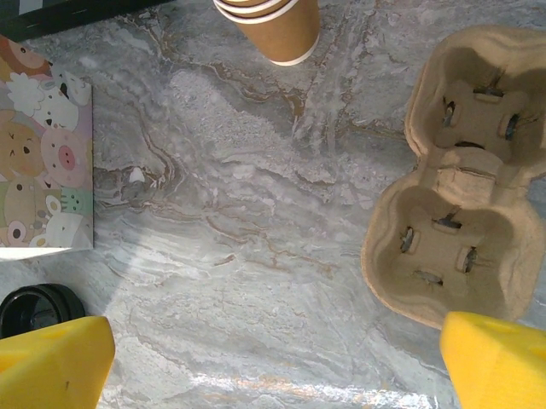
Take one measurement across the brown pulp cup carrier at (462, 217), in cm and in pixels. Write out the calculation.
True size ≈ 21.2 cm
Edge pixels: (432, 325), (516, 28)
Size in pixels = √((516 − 432)² + (325 − 28)²) = 309 px
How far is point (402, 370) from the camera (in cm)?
27.6
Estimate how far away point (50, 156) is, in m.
0.349
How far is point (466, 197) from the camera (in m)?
0.228
